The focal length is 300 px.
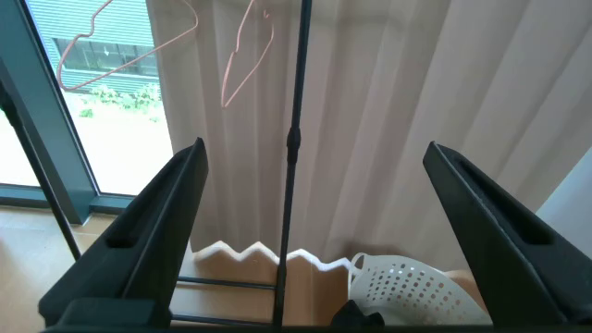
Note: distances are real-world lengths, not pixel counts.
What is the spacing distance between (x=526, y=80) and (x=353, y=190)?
0.615m

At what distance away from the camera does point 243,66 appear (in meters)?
0.876

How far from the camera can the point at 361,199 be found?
118.0 cm

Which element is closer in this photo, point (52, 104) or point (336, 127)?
point (336, 127)

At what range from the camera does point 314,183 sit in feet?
3.828

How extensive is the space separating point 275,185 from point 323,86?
43.1 centimetres

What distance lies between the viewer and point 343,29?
795mm

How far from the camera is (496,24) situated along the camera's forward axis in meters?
0.750

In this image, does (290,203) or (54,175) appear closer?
(290,203)

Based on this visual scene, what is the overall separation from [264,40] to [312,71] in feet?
0.525

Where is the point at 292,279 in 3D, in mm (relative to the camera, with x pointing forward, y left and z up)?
(1336, 13, -499)

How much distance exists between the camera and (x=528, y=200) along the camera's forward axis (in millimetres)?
1124

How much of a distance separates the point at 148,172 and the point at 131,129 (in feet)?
0.795

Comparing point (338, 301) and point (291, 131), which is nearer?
point (291, 131)

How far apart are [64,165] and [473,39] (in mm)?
1605

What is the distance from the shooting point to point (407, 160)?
1017 millimetres

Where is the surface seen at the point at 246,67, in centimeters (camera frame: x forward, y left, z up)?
(87.9, 14.4, 29.4)

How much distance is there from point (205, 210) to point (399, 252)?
2.862 ft

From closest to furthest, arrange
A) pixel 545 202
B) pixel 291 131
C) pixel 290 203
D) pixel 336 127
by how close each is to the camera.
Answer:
pixel 291 131 < pixel 290 203 < pixel 336 127 < pixel 545 202

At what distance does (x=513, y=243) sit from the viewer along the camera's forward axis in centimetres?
11.8

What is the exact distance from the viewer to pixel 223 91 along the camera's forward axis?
0.905 meters

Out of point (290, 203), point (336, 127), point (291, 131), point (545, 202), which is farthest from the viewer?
point (545, 202)

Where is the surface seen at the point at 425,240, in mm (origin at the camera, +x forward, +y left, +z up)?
(1300, -560, -318)
